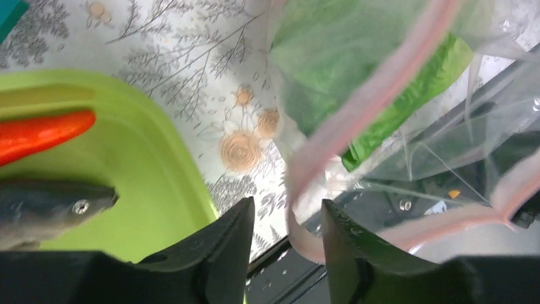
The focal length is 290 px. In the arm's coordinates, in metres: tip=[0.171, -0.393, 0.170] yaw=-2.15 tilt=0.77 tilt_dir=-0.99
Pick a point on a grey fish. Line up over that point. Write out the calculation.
Grey fish: pixel (45, 205)
Going straight down, the gripper lands at: (231, 159)
Gap right in the image ~ -0.142 m
Gap up in the image ~ -0.020 m
Image right, in the arm's axes = (cos(yaw), sin(yaw)) = (cos(-2.15), sin(-2.15)) = (-0.547, -0.837)
Image up, in the arm's axes = (-sin(yaw), cos(yaw)) = (0.837, -0.547)
Move = gap right * image right + gap up * image up = -0.142 * (-0.547, -0.837) + (-0.020) * (0.837, -0.547) = (0.061, 0.130) m
Target = tip + move = (0.171, -0.393) + (0.061, 0.130) = (0.232, -0.263) m
Distance to move = sqrt(0.061**2 + 0.130**2) = 0.144 m
Already lined up (within 0.02 m)? 0.144 >= 0.02, so no
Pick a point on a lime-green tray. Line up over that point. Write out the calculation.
Lime-green tray: pixel (129, 155)
Going straight down, the gripper lands at: (231, 159)
Gap right in the image ~ -0.091 m
Gap up in the image ~ 0.009 m
Image right, in the arm's axes = (cos(yaw), sin(yaw)) = (cos(-2.15), sin(-2.15)) = (-0.547, -0.837)
Image up, in the arm's axes = (-sin(yaw), cos(yaw)) = (0.837, -0.547)
Move = gap right * image right + gap up * image up = -0.091 * (-0.547, -0.837) + 0.009 * (0.837, -0.547) = (0.057, 0.071) m
Target = tip + move = (0.171, -0.393) + (0.057, 0.071) = (0.228, -0.322) m
Distance to move = sqrt(0.057**2 + 0.071**2) = 0.091 m
Already lined up (within 0.02 m)? 0.091 >= 0.02, so no
